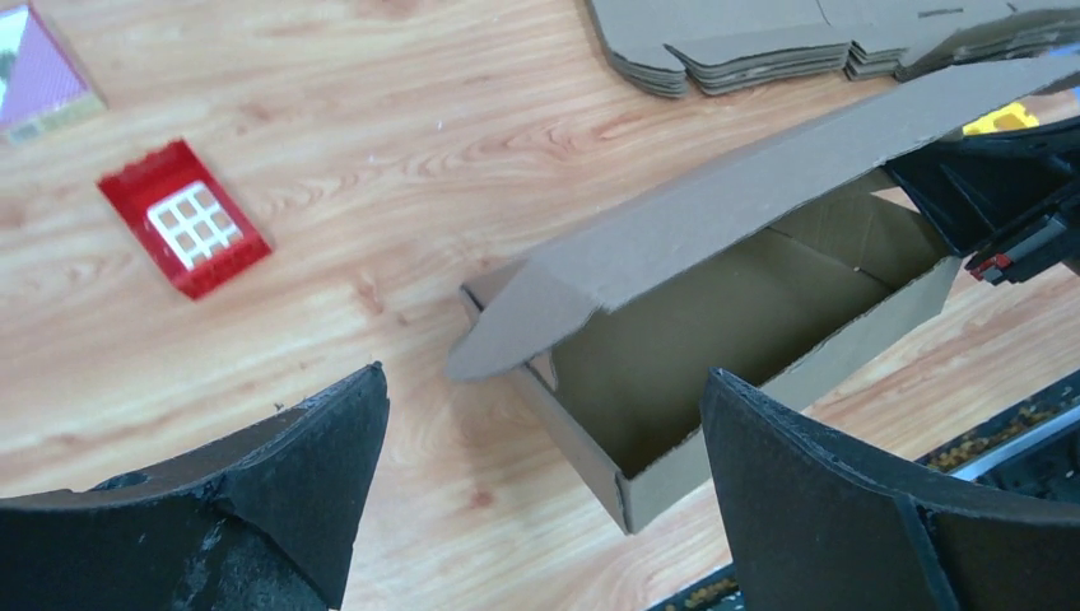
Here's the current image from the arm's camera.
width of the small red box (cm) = 6.6
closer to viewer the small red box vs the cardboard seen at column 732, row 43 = small red box
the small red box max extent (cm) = 10.5
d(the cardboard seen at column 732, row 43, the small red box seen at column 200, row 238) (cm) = 47.8
